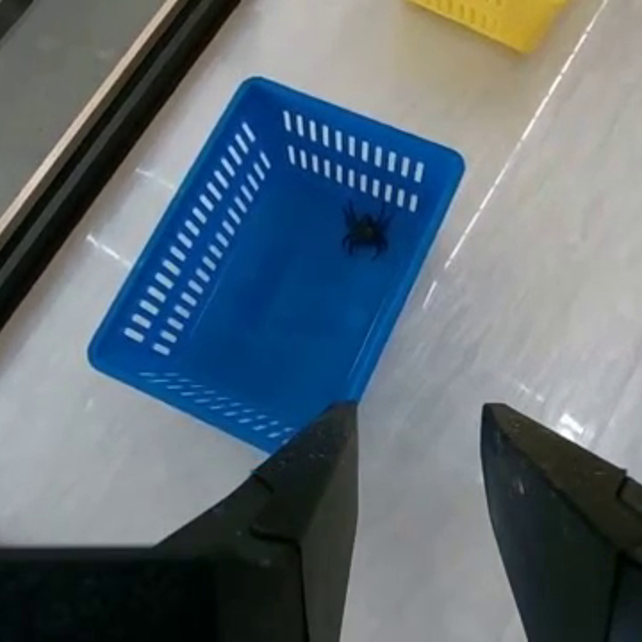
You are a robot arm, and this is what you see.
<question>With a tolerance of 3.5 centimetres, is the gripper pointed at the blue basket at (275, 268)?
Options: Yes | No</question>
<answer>No</answer>
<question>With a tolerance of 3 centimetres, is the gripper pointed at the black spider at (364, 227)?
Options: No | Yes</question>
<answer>Yes</answer>
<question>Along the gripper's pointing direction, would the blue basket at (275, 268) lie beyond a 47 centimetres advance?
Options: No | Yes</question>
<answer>No</answer>
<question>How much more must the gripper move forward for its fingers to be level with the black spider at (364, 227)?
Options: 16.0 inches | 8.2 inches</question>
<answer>8.2 inches</answer>
